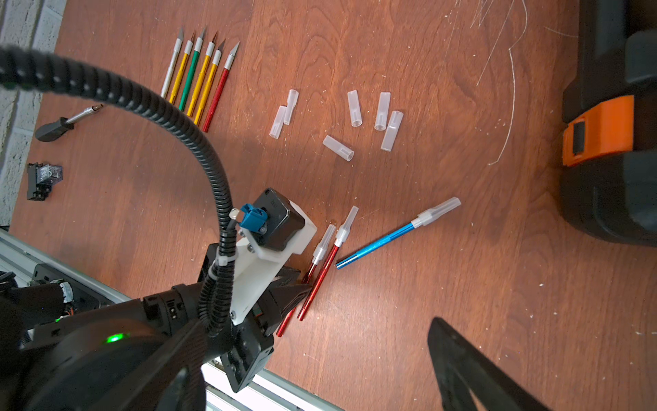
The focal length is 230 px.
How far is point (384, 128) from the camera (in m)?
0.263
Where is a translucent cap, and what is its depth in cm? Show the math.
Pixel: (322, 247)
Opposite edges: (314, 264), (333, 224)
Size in the image = √((333 - 314)² + (264 - 224)²) = 44 px
Real size ≈ 4.9 cm
Distance from the camera = focal length × real size / size in the image = 230 × 4.9 / 44 = 25.6 cm
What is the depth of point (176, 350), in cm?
7.2
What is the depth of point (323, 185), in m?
0.284
